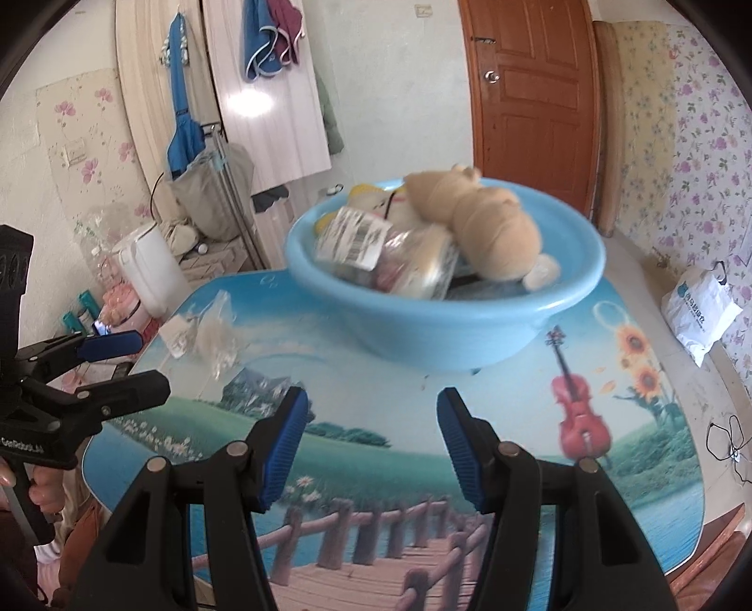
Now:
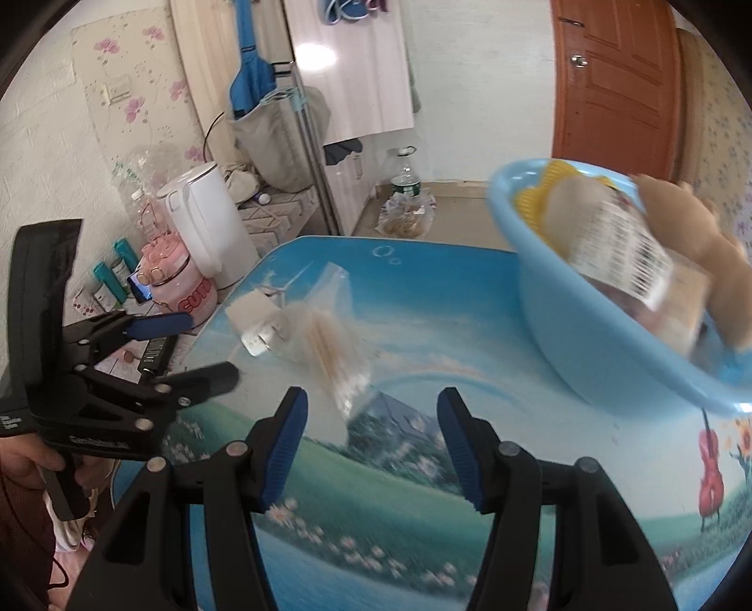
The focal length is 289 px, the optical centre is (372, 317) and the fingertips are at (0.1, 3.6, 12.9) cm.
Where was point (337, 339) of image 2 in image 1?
[216, 337]
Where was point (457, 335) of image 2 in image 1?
[301, 326]
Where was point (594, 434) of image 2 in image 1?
[398, 383]
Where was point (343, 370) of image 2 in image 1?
[215, 352]
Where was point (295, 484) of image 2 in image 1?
[191, 428]
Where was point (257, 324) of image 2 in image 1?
[176, 335]
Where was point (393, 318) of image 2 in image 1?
[263, 322]
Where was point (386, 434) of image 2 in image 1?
[244, 392]
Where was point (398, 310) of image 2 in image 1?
[266, 317]
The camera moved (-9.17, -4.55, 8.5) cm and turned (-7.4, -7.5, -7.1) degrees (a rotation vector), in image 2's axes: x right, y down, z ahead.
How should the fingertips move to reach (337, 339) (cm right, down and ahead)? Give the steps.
Same point in image 1: (216, 337)
Lens distortion: too large to triangulate
Estimated depth ≈ 17.3 cm
Right of the camera = (x − centre x) × depth ÷ focal length = (337 − 372) × 17.3 ÷ 289 = -2.1 cm
Down from the camera = (y − centre y) × depth ÷ focal length = (339 − 317) × 17.3 ÷ 289 = 1.3 cm
From the fingertips = (right, down, depth) − fingertips = (-2.1, 1.3, 17.3) − (0.1, 3.6, 12.9) = (-2.2, -2.3, 4.4) cm
Between the fingers? no
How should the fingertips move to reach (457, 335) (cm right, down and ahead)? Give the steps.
Same point in image 1: (301, 326)
Lens distortion: small
Corrected for the turn = (301, 326) rotated by (7.4, 7.5, 7.1) degrees = (341, 282)
Shift in x = 341 − 457 = -116 px
Pixels from centre = 341 − 372 = -31 px
Depth = (focal length × move right − pixels from centre × move ahead) ÷ shift = (289 × (-9.17) − (-31) × 8.5) ÷ (-116) = (-2650.13 − (-263.5)) ÷ (-116) = -2386.63 ÷ (-116) = 20.6 cm
Right of the camera = (x − centre x) × depth ÷ focal length = (457 − 372) × 20.6 ÷ 289 = 6.1 cm
Down from the camera = (y − centre y) × depth ÷ focal length = (335 − 317) × 20.6 ÷ 289 = 1.3 cm
From the fingertips = (right, down, depth) − fingertips = (6.1, 1.3, 20.6) − (0.1, 3.6, 12.9) = (6.0, -2.3, 7.7) cm
Between the fingers? no
